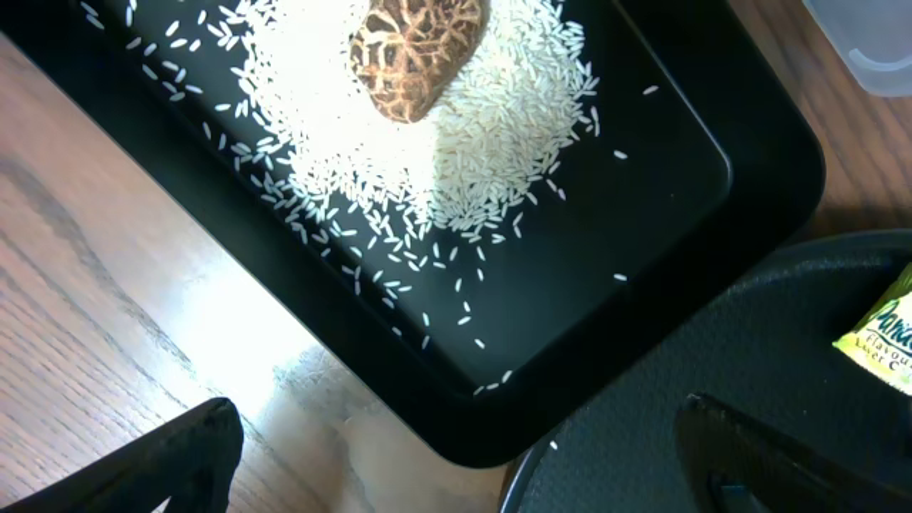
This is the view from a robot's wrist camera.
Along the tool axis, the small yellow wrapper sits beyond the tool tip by 10.7 cm.
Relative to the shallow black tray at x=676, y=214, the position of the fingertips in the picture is lower.
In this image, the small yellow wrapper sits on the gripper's right.
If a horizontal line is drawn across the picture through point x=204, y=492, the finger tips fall above it.
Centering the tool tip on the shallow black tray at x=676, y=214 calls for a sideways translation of 10.0 cm right.
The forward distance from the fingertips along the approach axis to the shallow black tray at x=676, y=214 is 12.8 cm.
